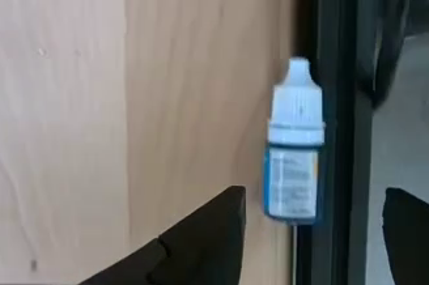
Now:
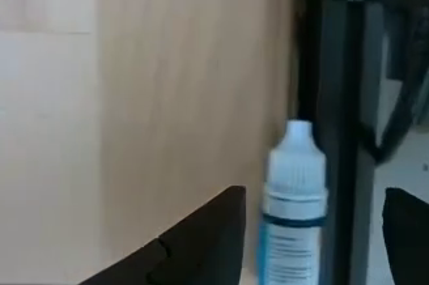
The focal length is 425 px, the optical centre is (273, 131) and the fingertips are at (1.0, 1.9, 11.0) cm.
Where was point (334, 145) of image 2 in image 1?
[332, 90]
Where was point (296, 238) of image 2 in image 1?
[297, 162]
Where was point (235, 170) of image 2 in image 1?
[241, 121]
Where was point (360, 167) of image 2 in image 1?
[357, 115]
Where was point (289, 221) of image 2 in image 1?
[290, 146]
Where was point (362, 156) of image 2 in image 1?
[359, 101]
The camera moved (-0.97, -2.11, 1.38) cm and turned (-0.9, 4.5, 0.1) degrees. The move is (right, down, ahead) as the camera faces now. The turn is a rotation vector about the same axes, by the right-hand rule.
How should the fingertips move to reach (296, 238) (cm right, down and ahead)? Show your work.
In image 1: (297, 162)
Lens distortion: small
Without the rotation = (297, 162) rotated by (0.9, -4.5, -0.1) degrees = (264, 155)
Disparity in y = 155 − 238 = -83 px
Pixels from centre = 155 − 131 = 24 px
Depth = (focal length × move down − pixels from centre × move ahead) ÷ disparity = (425 × (-2.11) − 24 × 1.38) ÷ (-83) = (-896.75 − 33.12) ÷ (-83) = -929.87 ÷ (-83) = 11.2 cm
Right of the camera = (x − centre x) × depth ÷ focal length = (296 − 273) × 11.2 ÷ 425 = 0.6 cm
Down from the camera = (y − centre y) × depth ÷ focal length = (238 − 131) × 11.2 ÷ 425 = 2.8 cm
From the fingertips = (right, down, depth) − fingertips = (0.6, 2.8, 11.2) − (1.0, 1.9, 11.0) = (-0.4, 0.9, 0.2) cm
Between the fingers? yes
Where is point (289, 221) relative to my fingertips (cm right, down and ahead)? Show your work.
In image 1: (290, 146)
Lens distortion: small
Without the rotation = (290, 146) rotated by (0.9, -4.5, -0.1) degrees = (257, 139)
Disparity in y = 139 − 221 = -82 px
Pixels from centre = 139 − 131 = 8 px
Depth = (focal length × move down − pixels from centre × move ahead) ÷ disparity = (425 × (-2.11) − 8 × 1.38) ÷ (-82) = (-896.75 − 11.04) ÷ (-82) = -907.79 ÷ (-82) = 11.1 cm
Right of the camera = (x − centre x) × depth ÷ focal length = (289 − 273) × 11.1 ÷ 425 = 0.4 cm
Down from the camera = (y − centre y) × depth ÷ focal length = (221 − 131) × 11.1 ÷ 425 = 2.4 cm
From the fingertips = (right, down, depth) − fingertips = (0.4, 2.4, 11.1) − (1.0, 1.9, 11.0) = (-0.6, 0.5, 0.1) cm
Between the fingers? yes
